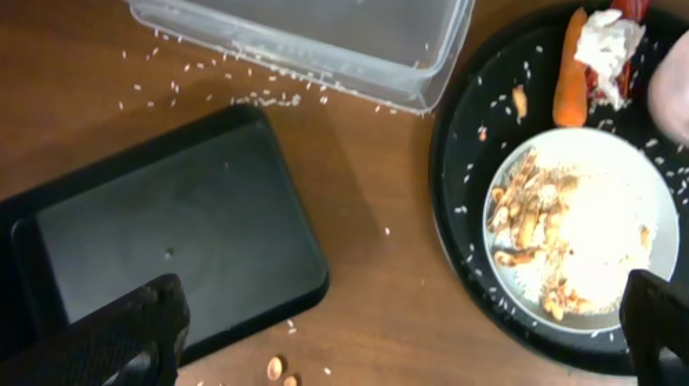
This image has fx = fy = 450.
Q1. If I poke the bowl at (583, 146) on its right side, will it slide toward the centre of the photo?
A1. yes

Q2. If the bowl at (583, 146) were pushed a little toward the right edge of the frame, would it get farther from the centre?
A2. yes

